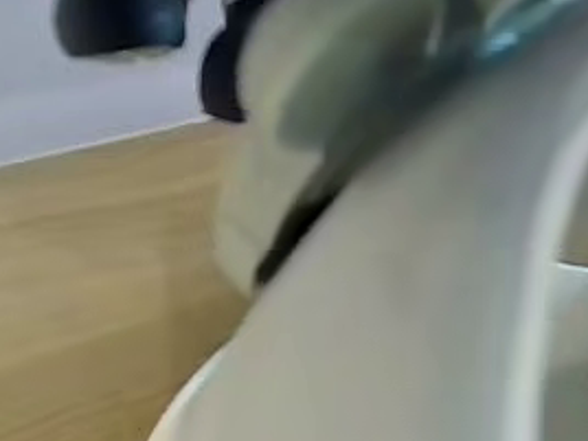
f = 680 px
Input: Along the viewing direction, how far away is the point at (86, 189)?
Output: It's 524 mm away.
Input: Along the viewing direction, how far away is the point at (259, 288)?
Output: It's 104 mm away.
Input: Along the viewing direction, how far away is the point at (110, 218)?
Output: It's 510 mm away.
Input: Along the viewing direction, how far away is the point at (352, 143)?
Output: It's 92 mm away.
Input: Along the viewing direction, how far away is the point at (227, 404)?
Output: It's 90 mm away.
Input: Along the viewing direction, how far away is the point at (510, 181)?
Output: It's 69 mm away.
